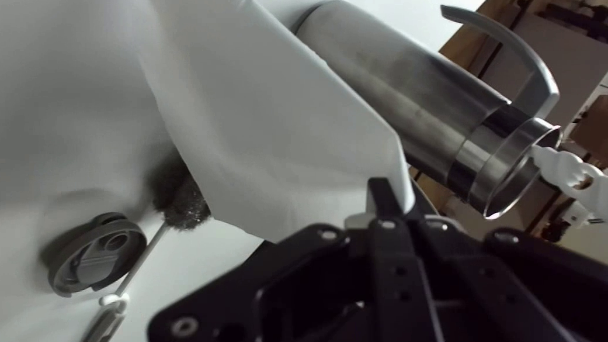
what is distance between the steel jug near (396, 82) and the white table near (6, 35)
=> about 26.6cm
Distance of the grey lid near (96, 257) from the lens?
=> about 39.9cm
Between the surface at (114, 9) and the surface at (565, 45), which is at greater depth?
=> the surface at (565, 45)
Has the steel jug near (396, 82) got more than 10cm of space between it and the camera? Answer yes or no.
=> yes
Now determine: the white table near (6, 35) or the dark brush near (181, 199), which is farther from the camera?
=> the dark brush
Looking at this photo, what's the depth of the surface at (590, 133)?
=> about 215.6cm
how far away is the surface at (373, 21) from the camera in this shot
=> about 38.4cm
